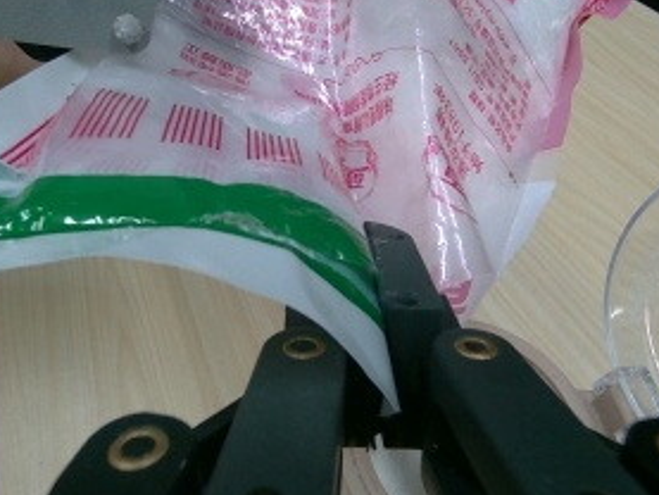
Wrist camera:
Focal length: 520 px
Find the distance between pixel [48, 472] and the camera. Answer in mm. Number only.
238
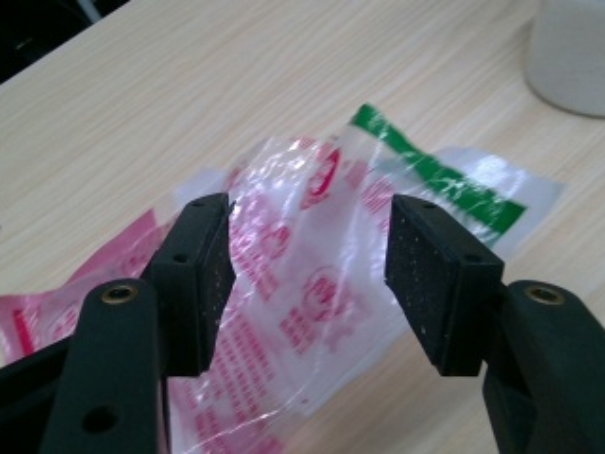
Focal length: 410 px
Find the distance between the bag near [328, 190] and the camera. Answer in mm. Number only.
166
